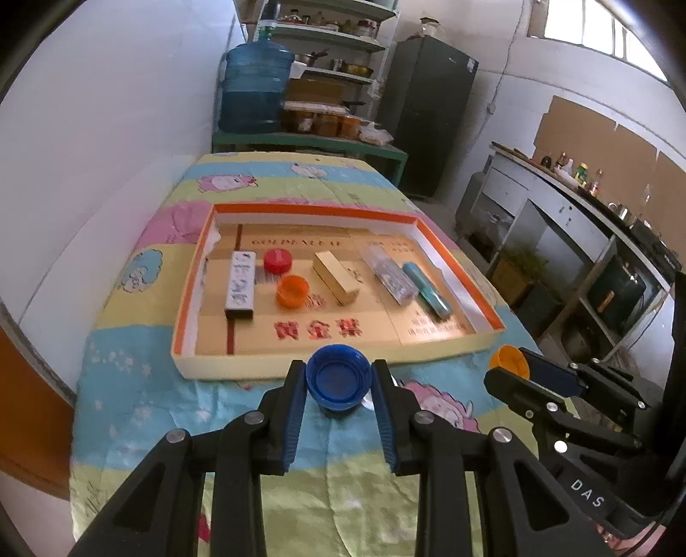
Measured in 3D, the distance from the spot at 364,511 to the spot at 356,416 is 0.07 meters.
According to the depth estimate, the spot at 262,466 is 0.06 meters from the camera.
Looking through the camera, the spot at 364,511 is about 0.13 meters away.
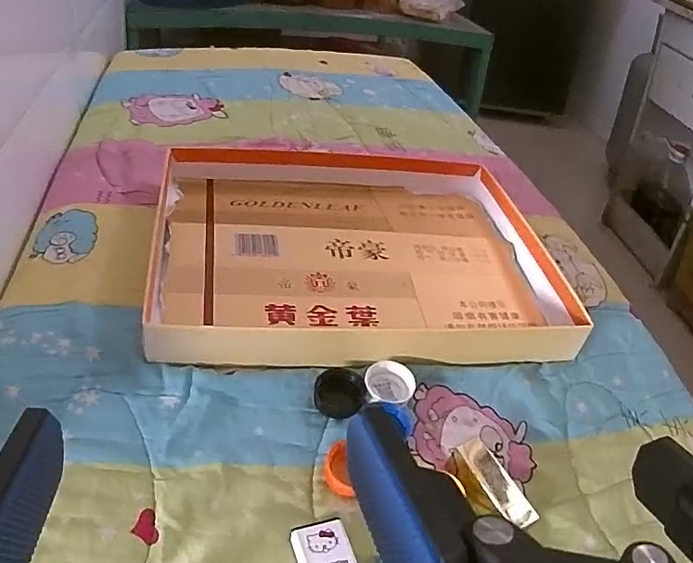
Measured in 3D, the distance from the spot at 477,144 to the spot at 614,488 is 0.47 meters.
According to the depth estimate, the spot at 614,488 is 0.31 meters from the camera.
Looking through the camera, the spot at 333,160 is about 0.51 meters away.
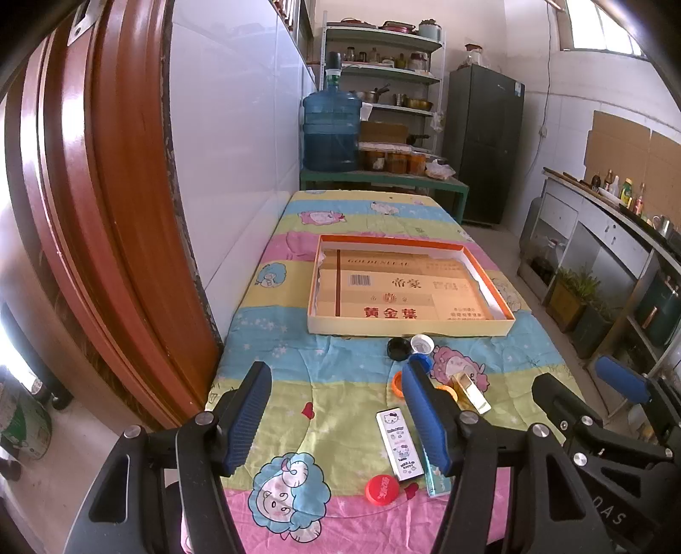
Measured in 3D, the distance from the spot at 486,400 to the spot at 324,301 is 0.26 meters.
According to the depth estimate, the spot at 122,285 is 0.15 meters from the camera.
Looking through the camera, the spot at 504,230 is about 2.10 meters away.
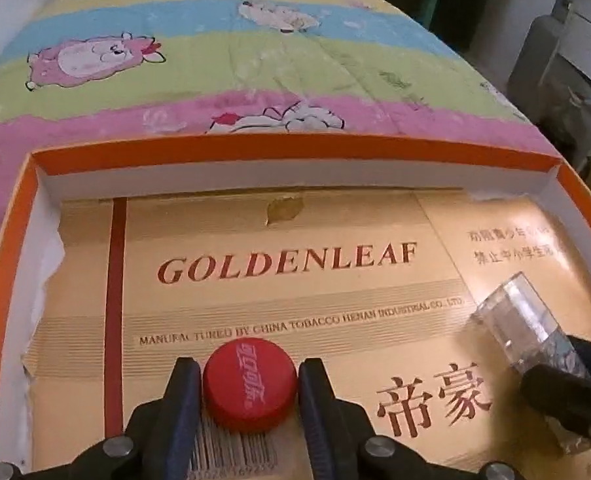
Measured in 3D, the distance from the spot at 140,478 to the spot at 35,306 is 0.09 meters.
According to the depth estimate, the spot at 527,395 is 0.13 meters from the camera.
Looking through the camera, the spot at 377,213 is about 0.19 meters away.
